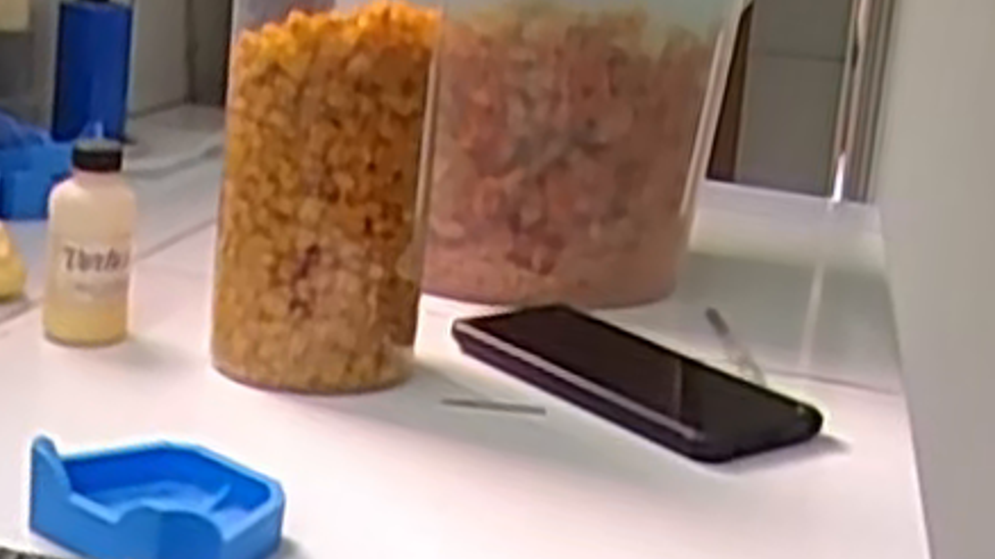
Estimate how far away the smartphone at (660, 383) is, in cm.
68.9
